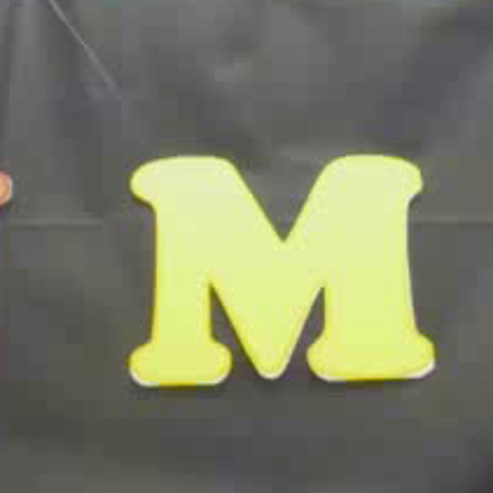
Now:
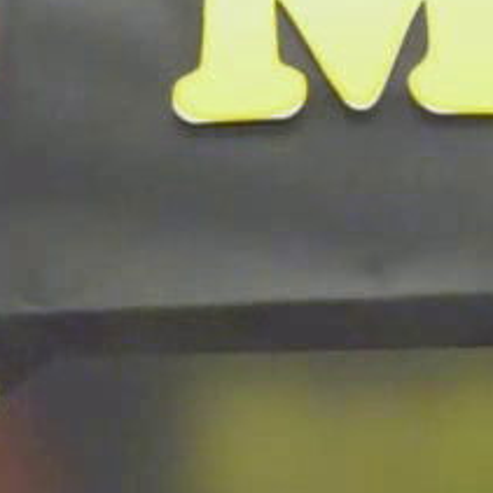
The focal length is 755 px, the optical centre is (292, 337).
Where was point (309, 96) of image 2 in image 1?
[232, 367]
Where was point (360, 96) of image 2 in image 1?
[271, 368]
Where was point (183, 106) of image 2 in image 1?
[138, 372]
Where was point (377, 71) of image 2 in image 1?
[284, 347]
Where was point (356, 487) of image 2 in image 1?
out of view
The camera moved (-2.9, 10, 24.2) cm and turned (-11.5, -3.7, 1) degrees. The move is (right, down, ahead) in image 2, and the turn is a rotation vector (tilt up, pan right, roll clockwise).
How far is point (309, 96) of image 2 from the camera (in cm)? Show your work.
Match in image 1: (232, 367)
Lens distortion: too large to triangulate
Depth by eye ≈ 61.5 cm
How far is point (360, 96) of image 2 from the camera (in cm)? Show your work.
Match in image 1: (271, 368)
Lens distortion: too large to triangulate
Depth by eye ≈ 61.3 cm
